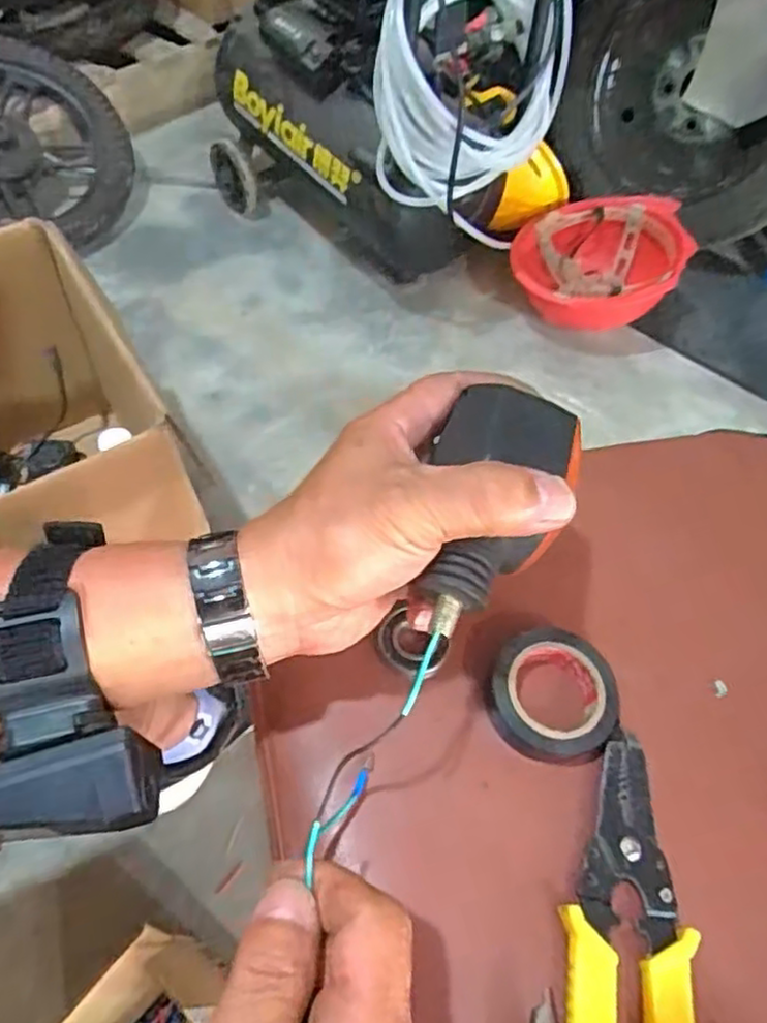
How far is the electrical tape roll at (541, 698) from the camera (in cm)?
32.5
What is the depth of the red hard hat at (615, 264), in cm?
106.2
